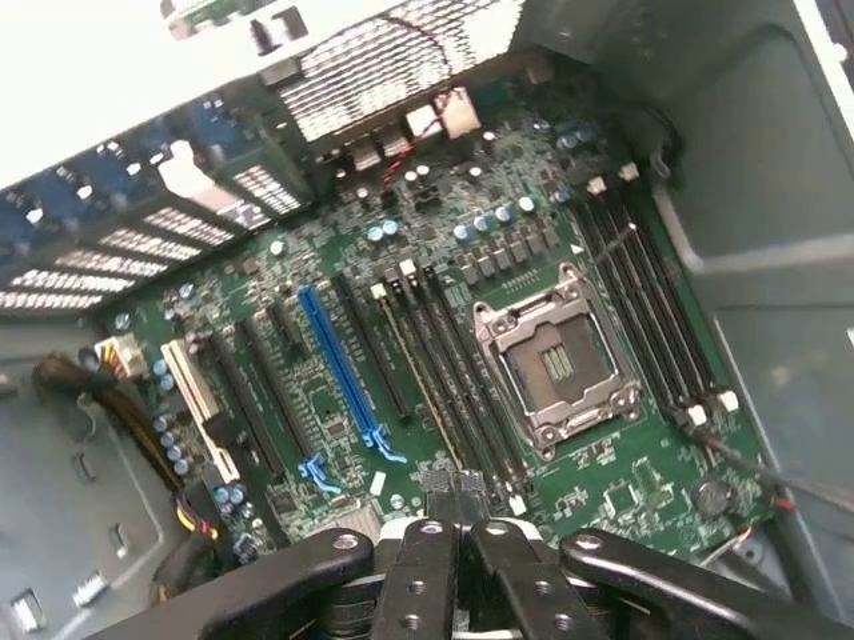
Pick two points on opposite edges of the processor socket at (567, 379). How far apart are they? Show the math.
Real size ≈ 8.5 cm
Endpoints: (528, 297), (590, 427)
Size in pixels = √((590 − 528)² + (427 − 297)²) = 144 px
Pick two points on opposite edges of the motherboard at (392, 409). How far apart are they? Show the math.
Real size ≈ 30.8 cm
Endpoints: (211, 494), (682, 276)
Size in pixels = √((682 − 211)² + (494 − 276)²) = 519 px
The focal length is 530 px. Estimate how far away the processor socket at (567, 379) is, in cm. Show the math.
Depth = focal length × real size / size in pixels = 530 × 8.5 / 144 = 31.3 cm
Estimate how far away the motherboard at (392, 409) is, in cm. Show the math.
Depth = focal length × real size / size in pixels = 530 × 30.8 / 519 = 31.5 cm
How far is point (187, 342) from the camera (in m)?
0.297
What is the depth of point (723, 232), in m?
0.271
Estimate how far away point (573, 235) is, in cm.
31.1
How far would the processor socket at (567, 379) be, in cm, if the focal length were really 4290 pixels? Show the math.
Depth = focal length × real size / size in pixels = 4290 × 8.5 / 144 = 253.2 cm
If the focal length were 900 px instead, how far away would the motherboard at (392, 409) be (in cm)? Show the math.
Depth = focal length × real size / size in pixels = 900 × 30.8 / 519 = 53.4 cm
